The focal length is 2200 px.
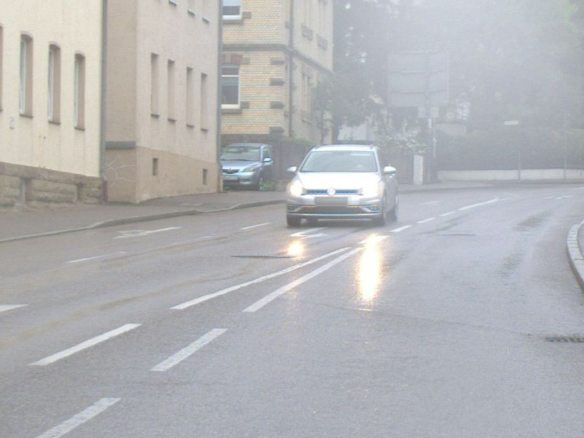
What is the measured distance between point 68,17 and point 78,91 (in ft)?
5.66

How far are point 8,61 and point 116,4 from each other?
8.04m

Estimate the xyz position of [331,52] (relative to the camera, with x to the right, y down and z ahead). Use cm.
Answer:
(144, -601, 7996)

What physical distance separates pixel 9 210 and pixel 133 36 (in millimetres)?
12734

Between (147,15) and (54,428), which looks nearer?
(54,428)

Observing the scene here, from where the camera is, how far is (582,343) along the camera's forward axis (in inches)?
665

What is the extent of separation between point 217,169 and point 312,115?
17128 millimetres

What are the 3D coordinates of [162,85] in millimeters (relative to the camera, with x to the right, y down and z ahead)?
(-3116, -3180, 52827)

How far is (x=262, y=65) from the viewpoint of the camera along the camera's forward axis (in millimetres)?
74369

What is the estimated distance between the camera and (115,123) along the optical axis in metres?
48.4

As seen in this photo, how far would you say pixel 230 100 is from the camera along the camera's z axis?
200ft

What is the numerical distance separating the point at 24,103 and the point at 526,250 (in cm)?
1420

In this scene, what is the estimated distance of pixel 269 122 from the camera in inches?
2926

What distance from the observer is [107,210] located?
4399 cm

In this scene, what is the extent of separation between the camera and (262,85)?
74371 mm

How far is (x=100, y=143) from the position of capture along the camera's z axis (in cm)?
4696

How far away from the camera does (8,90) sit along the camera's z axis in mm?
40541

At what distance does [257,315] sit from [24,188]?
78.4ft

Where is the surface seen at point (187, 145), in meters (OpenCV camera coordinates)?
(-2.64, -1.84, 55.65)
